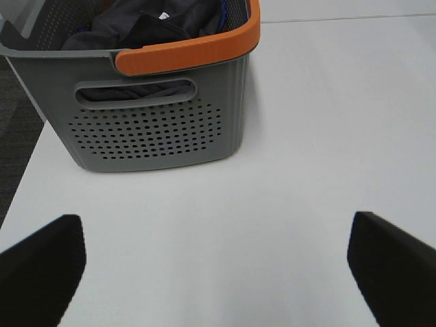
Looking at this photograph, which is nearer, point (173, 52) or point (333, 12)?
point (173, 52)

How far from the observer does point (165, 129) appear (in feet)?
1.26

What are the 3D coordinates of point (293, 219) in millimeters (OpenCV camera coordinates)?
(90, 83, 397)

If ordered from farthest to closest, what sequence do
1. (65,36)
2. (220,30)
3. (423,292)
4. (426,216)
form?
(220,30) → (65,36) → (426,216) → (423,292)

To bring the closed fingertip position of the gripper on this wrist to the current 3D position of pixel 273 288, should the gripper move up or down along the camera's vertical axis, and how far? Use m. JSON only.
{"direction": "down", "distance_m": 0.111}

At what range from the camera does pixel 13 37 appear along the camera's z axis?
1.146 feet

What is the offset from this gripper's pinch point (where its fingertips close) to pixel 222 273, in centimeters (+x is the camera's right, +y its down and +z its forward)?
(0.6, 10.1, 23.7)

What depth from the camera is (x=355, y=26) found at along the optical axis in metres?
0.67

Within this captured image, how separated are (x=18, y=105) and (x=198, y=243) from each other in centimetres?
150.0

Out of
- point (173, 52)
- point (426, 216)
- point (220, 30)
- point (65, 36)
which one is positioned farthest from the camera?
point (220, 30)

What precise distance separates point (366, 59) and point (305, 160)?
10.62 inches

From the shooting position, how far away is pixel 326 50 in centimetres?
62.2

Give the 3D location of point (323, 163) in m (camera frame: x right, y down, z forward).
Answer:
(0.142, 0.020, 0.449)

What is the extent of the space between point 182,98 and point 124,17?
31.4 cm

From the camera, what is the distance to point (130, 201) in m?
0.42

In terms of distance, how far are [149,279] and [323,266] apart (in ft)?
0.61

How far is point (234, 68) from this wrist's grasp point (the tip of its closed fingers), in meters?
0.25

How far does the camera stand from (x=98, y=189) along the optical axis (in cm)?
43.4

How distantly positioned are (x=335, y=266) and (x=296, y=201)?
0.09m

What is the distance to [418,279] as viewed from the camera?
8.5 cm

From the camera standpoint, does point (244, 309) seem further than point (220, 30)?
No

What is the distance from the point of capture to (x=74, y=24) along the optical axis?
20.96 inches

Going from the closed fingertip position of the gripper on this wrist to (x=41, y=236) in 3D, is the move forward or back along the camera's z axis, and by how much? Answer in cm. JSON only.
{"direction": "back", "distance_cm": 2.2}

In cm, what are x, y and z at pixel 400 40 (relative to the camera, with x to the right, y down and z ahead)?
(34.3, -20.2, 63.5)

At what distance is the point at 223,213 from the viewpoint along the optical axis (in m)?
0.41

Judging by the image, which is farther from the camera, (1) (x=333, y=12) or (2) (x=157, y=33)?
(1) (x=333, y=12)

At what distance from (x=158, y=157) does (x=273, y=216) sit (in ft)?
0.52
